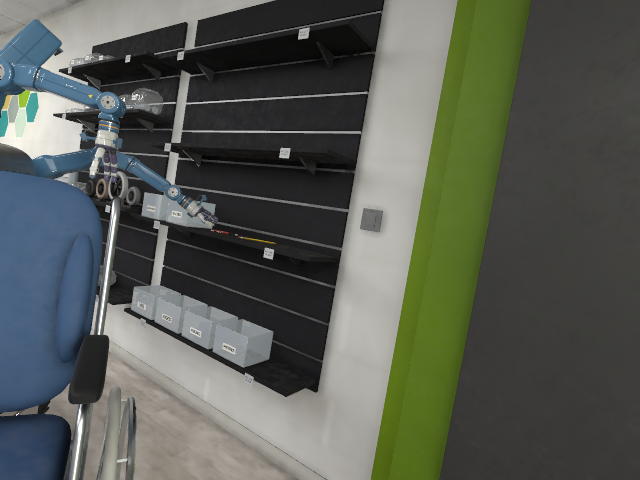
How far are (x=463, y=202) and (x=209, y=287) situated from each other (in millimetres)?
1389

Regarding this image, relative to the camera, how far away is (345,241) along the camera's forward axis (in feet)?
5.045

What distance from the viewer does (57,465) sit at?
28.21 inches

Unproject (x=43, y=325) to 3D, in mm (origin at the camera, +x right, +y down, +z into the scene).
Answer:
(-625, 193, 840)

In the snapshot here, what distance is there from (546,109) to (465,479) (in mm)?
950

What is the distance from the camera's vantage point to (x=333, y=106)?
5.177 ft

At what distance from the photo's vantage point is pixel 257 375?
1501mm

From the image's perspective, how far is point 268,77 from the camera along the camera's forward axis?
1.798m

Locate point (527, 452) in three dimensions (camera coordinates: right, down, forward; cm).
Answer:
(49.4, 50.6, 88.5)

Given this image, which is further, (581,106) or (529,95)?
(529,95)

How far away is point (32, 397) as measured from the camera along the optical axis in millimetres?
823

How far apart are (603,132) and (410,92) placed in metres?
0.721

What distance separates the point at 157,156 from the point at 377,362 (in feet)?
5.878

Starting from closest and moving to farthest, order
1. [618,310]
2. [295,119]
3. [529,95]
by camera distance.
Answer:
[618,310] < [529,95] < [295,119]

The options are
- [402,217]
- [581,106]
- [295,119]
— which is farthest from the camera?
[295,119]

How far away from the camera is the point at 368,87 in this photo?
1494 mm

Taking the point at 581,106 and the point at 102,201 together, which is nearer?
the point at 581,106

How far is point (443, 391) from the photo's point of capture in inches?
42.40

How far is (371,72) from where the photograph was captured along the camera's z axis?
1.494 m

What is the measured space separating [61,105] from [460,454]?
377.8 centimetres

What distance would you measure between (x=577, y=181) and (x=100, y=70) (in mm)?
2821

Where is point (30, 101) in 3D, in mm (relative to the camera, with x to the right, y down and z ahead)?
(-2770, -1325, 3556)

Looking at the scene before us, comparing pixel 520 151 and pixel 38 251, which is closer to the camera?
pixel 38 251
